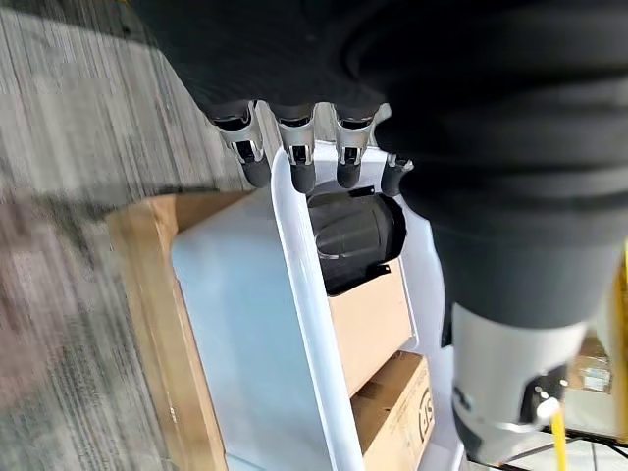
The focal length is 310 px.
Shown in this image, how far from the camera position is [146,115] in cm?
47.5

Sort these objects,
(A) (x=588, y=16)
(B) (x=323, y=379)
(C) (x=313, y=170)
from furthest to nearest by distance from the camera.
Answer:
1. (B) (x=323, y=379)
2. (C) (x=313, y=170)
3. (A) (x=588, y=16)

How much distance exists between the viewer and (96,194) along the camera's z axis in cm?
42.0

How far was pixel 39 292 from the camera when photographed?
36.9 cm

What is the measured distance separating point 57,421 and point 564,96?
536mm

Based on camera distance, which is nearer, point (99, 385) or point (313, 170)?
point (313, 170)

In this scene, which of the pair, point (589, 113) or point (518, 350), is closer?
point (589, 113)

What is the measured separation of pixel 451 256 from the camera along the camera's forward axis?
0.221ft

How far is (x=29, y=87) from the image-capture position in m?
0.371

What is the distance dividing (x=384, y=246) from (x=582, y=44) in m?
0.417

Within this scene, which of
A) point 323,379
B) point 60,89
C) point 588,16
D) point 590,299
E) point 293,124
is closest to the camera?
point 588,16

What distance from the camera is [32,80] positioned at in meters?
0.374

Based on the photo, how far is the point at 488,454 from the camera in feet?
0.288

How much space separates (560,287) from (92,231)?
501 millimetres

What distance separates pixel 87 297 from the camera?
40.4cm

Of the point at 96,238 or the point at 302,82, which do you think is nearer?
the point at 302,82

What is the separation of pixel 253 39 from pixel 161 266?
339 millimetres

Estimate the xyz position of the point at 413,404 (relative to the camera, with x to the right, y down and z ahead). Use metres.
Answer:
(0.136, 0.223, 0.454)

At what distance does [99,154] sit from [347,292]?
39.0 centimetres

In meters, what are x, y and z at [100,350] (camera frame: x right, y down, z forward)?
(-0.293, 0.130, 0.411)

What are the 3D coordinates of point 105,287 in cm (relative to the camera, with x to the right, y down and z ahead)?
(-29.3, 4.7, 41.9)

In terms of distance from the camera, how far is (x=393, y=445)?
40.0cm

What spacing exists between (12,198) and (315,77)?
0.456m
